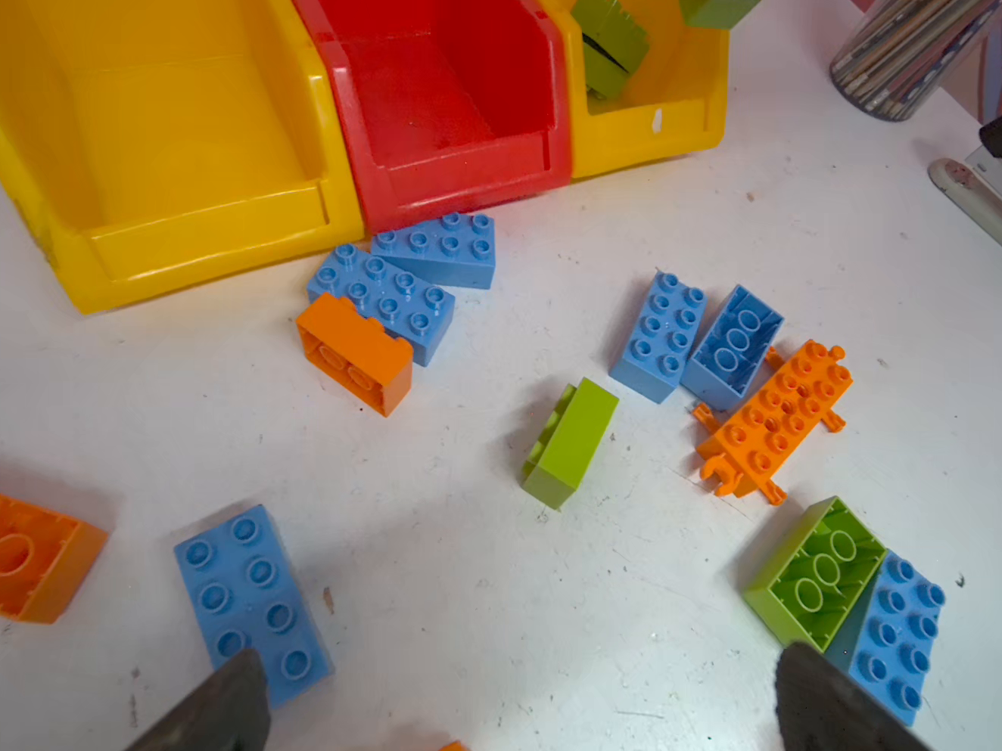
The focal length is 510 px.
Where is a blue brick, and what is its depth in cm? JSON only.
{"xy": [234, 566], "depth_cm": 18.5}
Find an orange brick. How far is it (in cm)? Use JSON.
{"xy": [350, 349], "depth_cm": 21.6}
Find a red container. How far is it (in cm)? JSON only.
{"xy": [436, 39], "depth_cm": 35.6}
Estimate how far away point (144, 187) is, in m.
0.26
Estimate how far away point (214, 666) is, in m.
0.17
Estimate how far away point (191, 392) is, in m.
0.23
